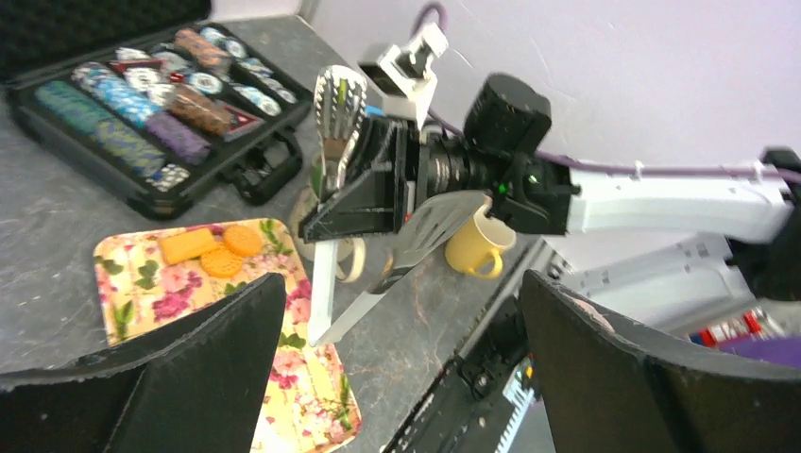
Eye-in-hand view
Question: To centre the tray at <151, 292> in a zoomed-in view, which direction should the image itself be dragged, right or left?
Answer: Right.

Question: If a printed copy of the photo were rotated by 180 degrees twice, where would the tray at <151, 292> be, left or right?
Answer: Left.

